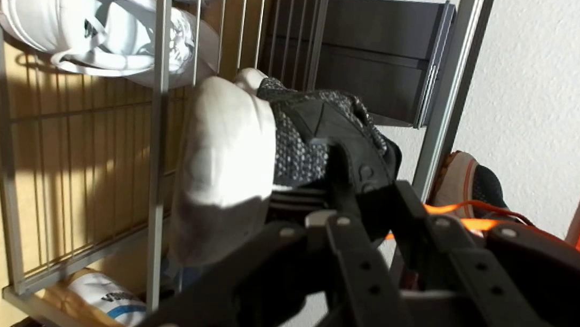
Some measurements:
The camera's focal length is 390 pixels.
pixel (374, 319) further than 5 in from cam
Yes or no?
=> No
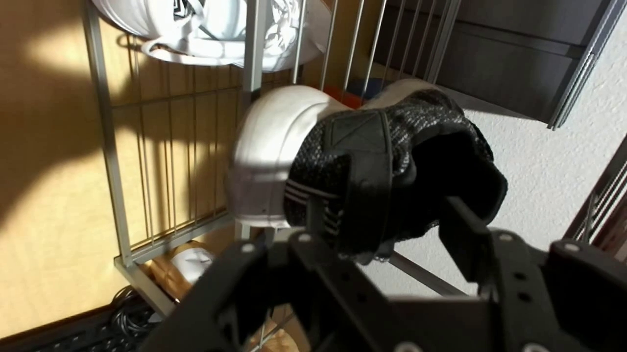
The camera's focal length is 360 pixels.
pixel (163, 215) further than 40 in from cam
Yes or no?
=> No
